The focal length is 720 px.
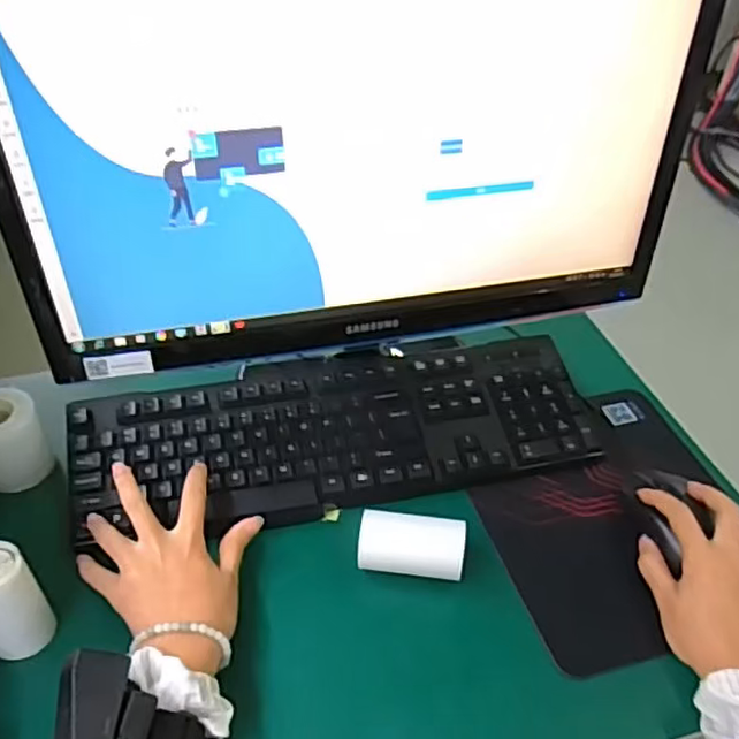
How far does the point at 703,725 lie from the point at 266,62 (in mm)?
512

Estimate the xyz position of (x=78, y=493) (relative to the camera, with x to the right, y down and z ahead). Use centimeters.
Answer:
(-22.7, 10.0, 55.3)

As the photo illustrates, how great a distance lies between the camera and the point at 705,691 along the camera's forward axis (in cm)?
42.6

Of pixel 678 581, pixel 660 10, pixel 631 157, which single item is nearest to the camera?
pixel 678 581

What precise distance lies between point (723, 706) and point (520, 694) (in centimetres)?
12.4

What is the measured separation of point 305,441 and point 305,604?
0.14m

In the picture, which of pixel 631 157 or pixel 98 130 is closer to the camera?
pixel 98 130

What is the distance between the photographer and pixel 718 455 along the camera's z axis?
2289mm

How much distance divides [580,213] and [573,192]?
0.02 metres

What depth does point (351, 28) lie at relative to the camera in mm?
506

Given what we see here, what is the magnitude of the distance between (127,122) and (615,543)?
45.6cm

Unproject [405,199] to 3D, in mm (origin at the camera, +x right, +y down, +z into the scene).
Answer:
(27, -121, 574)

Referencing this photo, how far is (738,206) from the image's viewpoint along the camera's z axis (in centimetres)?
239.9

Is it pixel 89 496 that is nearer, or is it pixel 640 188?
pixel 89 496

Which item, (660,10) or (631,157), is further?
(631,157)

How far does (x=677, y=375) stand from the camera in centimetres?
241.0

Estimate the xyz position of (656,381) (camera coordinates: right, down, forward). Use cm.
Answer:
(95.6, 6.1, 243.2)

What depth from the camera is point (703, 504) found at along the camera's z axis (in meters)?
0.54

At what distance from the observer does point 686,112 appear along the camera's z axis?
0.59m

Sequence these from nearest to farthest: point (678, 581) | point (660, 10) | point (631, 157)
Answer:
point (678, 581) < point (660, 10) < point (631, 157)

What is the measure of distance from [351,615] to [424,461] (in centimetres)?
14.4

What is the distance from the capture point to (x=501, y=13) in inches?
20.52

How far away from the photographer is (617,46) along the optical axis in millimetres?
554
